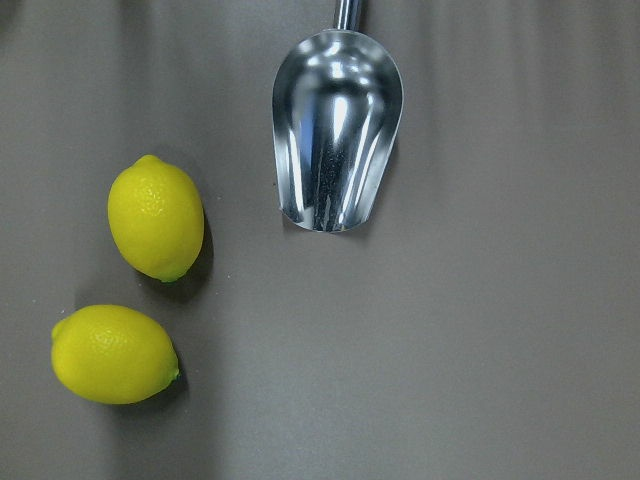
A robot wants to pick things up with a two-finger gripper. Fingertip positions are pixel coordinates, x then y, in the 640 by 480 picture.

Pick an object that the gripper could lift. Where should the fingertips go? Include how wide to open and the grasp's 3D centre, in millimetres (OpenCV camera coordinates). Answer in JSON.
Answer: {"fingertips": [[103, 219], [215, 216]], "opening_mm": 83, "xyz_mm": [-120, -15, 344]}

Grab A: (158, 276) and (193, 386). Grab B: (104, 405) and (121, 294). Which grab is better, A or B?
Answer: B

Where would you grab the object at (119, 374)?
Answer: [[88, 299], [150, 402]]

